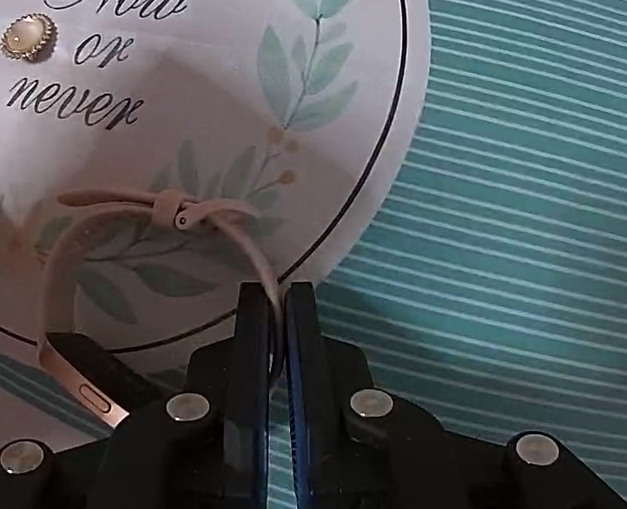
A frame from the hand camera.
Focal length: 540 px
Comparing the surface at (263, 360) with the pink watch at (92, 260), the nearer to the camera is the surface at (263, 360).
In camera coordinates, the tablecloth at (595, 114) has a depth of 13 centimetres.
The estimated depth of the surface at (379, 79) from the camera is 14 centimetres.
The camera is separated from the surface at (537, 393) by 13 centimetres.
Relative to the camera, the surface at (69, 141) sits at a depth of 15 centimetres.
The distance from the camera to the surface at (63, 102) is 15 centimetres.
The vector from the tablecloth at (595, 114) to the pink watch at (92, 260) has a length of 15 centimetres.
